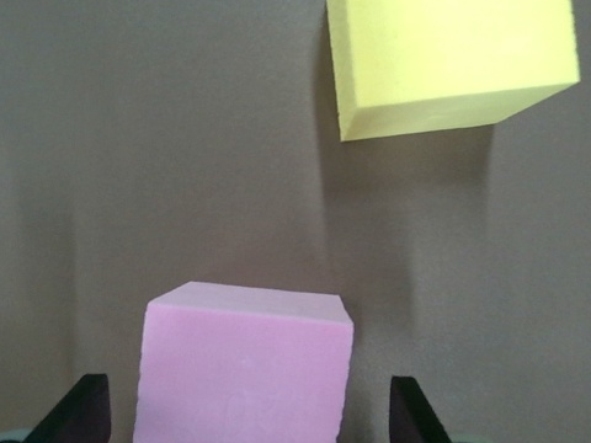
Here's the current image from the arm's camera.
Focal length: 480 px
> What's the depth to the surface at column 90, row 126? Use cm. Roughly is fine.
20 cm
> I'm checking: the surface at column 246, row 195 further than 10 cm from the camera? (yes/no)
yes
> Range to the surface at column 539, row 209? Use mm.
193 mm
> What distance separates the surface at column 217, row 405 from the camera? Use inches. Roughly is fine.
5 in
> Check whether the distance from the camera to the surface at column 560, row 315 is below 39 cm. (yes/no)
yes
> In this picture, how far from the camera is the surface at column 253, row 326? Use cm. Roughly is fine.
13 cm
